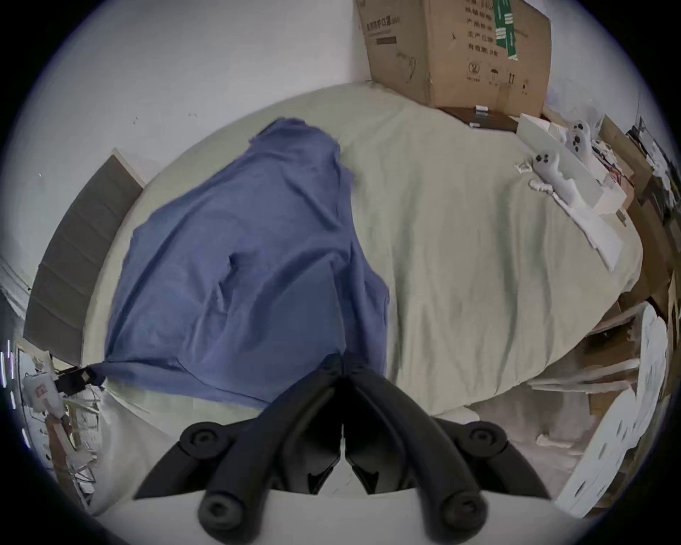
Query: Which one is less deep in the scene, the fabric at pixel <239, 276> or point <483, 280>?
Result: Point <483, 280> is closer to the camera.
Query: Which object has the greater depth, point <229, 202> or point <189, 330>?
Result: Point <229, 202>.
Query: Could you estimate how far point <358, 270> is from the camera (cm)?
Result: Close to 20 centimeters.
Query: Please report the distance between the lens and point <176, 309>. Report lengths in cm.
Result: Close to 22 centimeters.
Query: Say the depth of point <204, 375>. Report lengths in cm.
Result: 17 centimeters from the camera.
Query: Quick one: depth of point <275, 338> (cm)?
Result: That's 18 centimeters.
